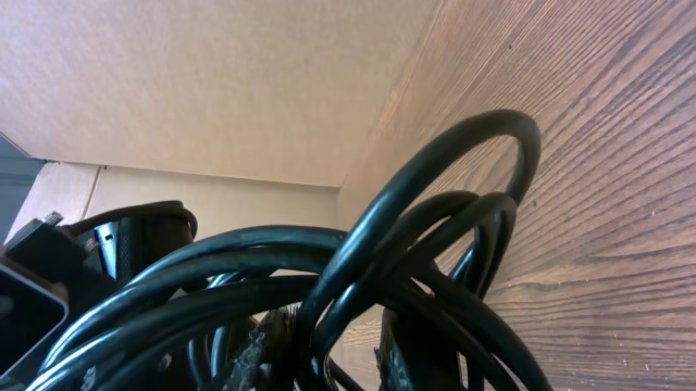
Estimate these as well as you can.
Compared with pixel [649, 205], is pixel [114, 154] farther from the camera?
Yes.
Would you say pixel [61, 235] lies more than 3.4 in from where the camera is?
Yes.
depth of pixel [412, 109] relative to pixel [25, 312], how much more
16.0 in.
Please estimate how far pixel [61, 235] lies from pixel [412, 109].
18.7 in.
